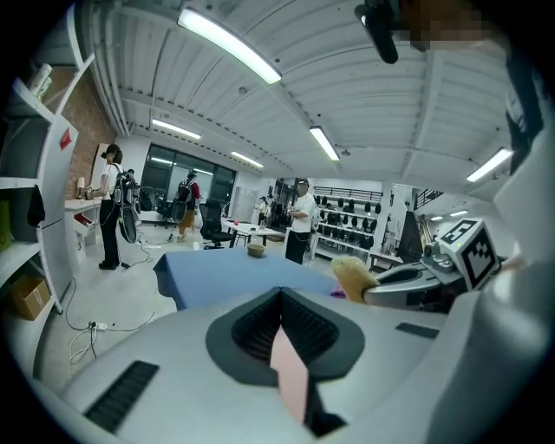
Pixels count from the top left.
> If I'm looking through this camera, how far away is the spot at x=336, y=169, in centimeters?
348.3
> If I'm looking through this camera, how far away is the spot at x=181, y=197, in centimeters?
245.7
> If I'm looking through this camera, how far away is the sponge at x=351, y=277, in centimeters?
15.8
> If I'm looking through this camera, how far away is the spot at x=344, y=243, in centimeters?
302.2
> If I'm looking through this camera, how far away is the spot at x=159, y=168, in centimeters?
315.2
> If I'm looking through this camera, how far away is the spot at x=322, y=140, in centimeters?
203.5
